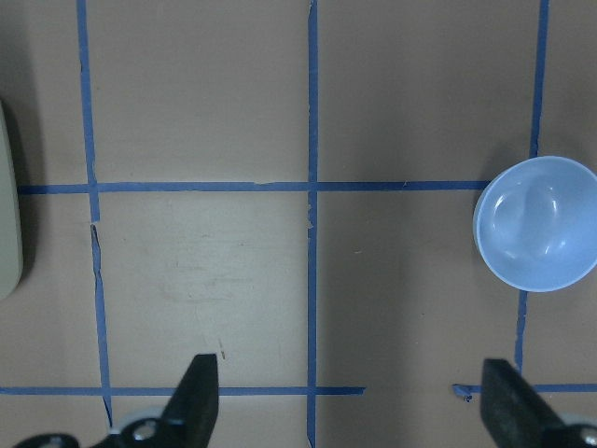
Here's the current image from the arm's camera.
the spot at (522, 213) camera depth (centimeters) ... 47.1
the spot at (313, 17) to the spot at (54, 339) straight line (centimeters) ... 46.2
estimated depth of the spot at (80, 407) (centimeters) ... 51.4
the spot at (45, 209) depth estimate (centimeters) ... 47.9
camera range to the spot at (313, 17) (centimeters) ... 44.9
distance camera to the spot at (23, 400) (centimeters) ... 51.3
the spot at (499, 330) observed depth (centimeters) ... 49.9
the spot at (54, 339) depth estimate (centimeters) ... 50.1
